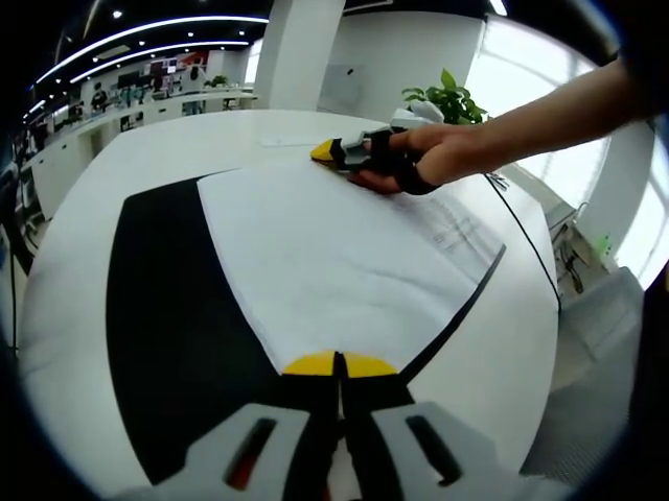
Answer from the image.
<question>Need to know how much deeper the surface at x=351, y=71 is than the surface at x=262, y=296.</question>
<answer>by 229.6 centimeters</answer>
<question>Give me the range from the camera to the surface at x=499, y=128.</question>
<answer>It's about 15.0 centimeters away.</answer>
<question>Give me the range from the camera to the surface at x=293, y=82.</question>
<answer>About 210.3 centimeters.</answer>
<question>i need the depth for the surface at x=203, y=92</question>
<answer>273.2 centimeters.</answer>
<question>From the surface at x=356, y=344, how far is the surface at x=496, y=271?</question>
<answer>That's roughly 22.7 centimeters.</answer>
